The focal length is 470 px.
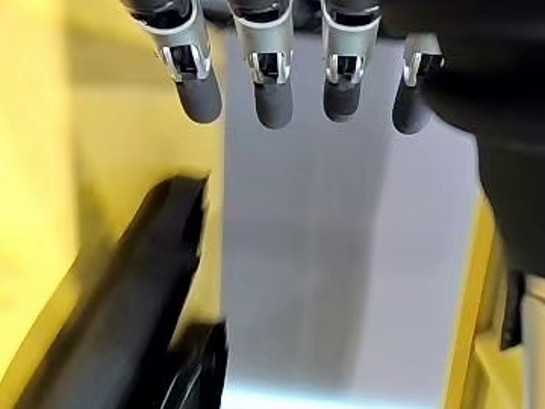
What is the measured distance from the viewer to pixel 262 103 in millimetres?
189

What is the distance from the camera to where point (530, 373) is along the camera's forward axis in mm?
70

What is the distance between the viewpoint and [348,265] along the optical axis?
0.890 meters

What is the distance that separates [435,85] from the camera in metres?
0.067

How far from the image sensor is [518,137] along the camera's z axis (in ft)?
0.190

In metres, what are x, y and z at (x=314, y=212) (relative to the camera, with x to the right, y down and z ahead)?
(0.077, 0.017, 0.868)

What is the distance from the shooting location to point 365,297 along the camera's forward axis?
90.3 cm

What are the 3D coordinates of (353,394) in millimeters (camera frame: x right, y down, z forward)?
(170, 399, 961)

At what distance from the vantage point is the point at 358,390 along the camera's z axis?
0.957 metres

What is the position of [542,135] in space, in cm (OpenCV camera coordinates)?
(3.2, -0.8, 5.6)

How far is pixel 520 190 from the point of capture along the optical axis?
62 mm

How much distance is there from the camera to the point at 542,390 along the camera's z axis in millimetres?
67
